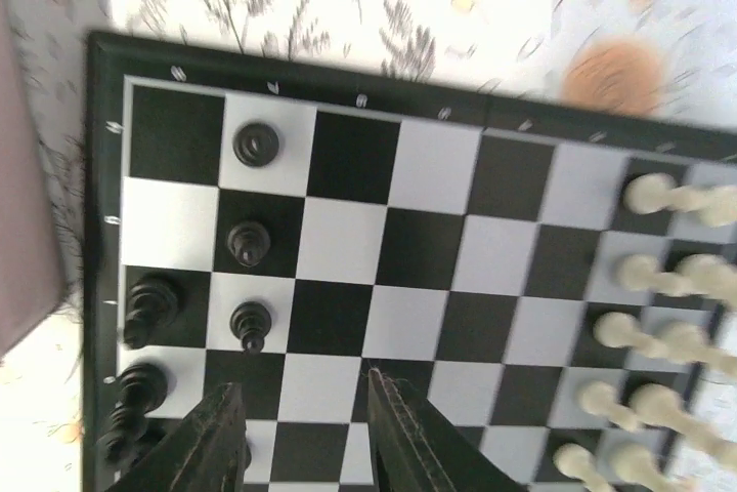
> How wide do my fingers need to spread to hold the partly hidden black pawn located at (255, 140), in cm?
1.6 cm
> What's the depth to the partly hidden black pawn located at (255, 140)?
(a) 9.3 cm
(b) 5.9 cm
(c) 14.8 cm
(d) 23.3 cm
c
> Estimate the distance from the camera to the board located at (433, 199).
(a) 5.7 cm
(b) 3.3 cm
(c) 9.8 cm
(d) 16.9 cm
d
